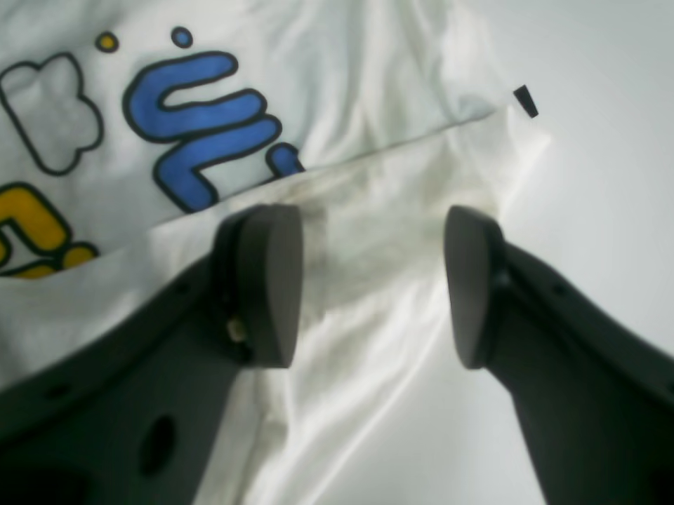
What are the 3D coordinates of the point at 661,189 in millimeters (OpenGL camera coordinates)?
(191, 37, -209)

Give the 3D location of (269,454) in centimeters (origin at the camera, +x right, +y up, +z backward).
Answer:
(-2.8, -8.6, -16.7)

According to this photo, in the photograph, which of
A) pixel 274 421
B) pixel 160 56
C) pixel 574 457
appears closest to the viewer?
pixel 574 457

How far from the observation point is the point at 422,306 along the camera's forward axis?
0.612 feet

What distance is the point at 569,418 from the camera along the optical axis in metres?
0.064

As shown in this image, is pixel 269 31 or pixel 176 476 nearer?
pixel 176 476

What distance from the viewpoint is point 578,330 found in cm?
6.2

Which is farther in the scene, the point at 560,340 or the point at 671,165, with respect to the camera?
the point at 671,165

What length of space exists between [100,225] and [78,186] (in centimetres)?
2.6

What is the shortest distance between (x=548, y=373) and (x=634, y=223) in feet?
0.630

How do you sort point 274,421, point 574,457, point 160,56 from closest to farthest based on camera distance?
point 574,457 < point 274,421 < point 160,56

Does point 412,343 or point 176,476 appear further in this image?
point 412,343

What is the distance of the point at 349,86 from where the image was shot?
0.742ft

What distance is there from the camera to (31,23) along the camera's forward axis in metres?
0.237

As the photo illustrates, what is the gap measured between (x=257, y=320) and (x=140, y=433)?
0.107 feet

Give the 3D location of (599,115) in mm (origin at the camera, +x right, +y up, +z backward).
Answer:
(161, 84, -221)

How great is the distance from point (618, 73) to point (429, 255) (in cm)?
17.9

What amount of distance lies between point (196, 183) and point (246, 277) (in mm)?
140

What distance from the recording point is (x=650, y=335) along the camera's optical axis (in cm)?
18.9

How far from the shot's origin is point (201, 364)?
8.3 cm

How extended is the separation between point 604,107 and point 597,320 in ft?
0.732

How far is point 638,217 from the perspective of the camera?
0.671 feet

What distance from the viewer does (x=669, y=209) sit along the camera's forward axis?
0.674 ft
